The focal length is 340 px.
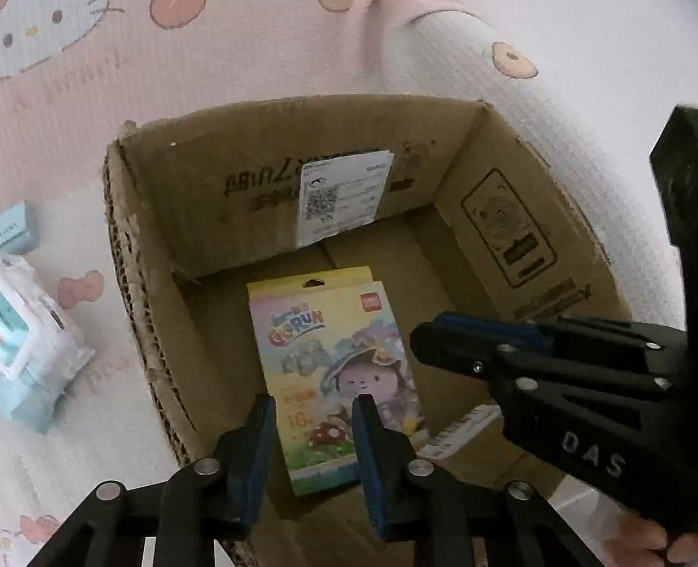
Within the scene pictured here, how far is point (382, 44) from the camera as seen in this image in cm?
34.0

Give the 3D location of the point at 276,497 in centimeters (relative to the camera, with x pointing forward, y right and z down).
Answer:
(22.2, -5.5, 16.8)

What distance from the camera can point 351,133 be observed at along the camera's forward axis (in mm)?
210

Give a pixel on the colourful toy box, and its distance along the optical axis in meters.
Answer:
(326,348), 0.287 meters

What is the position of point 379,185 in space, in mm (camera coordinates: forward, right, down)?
(271, 26, -82)

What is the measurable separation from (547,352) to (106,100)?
0.447m

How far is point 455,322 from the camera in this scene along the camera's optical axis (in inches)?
5.83

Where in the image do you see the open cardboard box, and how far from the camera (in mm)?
(137, 261), 105 mm

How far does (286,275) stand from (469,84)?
0.279 m

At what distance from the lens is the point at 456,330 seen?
0.452ft

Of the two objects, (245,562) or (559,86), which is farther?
(559,86)

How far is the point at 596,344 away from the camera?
0.381 feet

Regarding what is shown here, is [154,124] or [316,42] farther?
[316,42]

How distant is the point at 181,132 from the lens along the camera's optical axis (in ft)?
0.464

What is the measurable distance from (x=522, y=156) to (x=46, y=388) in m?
0.445

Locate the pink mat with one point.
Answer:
(52,119)

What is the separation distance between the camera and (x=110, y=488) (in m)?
0.056

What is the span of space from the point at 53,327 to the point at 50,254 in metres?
0.114

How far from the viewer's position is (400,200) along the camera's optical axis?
0.310 meters

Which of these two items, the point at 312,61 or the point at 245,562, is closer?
the point at 245,562
